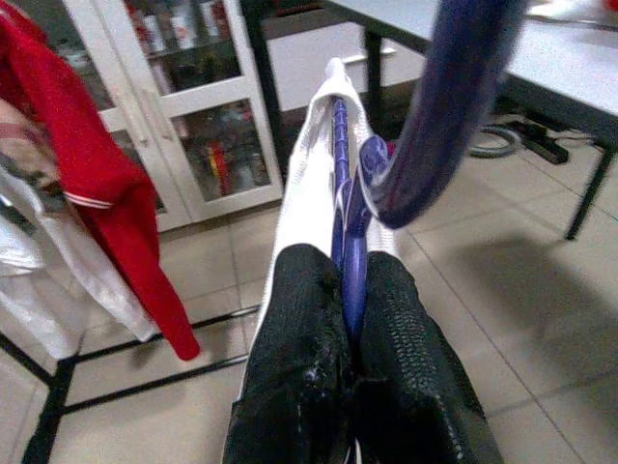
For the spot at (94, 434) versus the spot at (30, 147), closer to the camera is the spot at (30, 147).
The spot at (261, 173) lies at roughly 48.6 in from the camera.
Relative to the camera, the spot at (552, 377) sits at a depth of 31.3 in.
